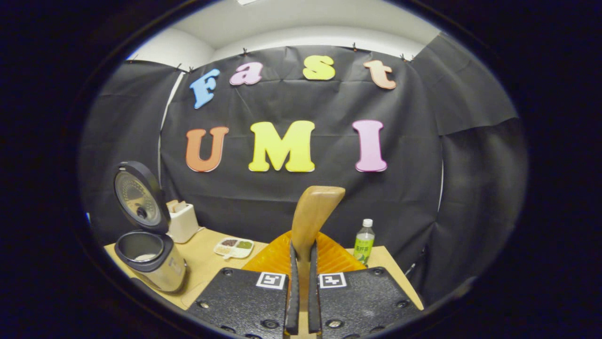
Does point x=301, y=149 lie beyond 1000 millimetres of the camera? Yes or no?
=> No.
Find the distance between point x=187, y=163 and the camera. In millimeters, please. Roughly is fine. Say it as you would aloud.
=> Seven hundred sixty-seven millimetres.
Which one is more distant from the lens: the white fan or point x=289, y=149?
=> Not in frame.
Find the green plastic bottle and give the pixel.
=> x=364, y=245
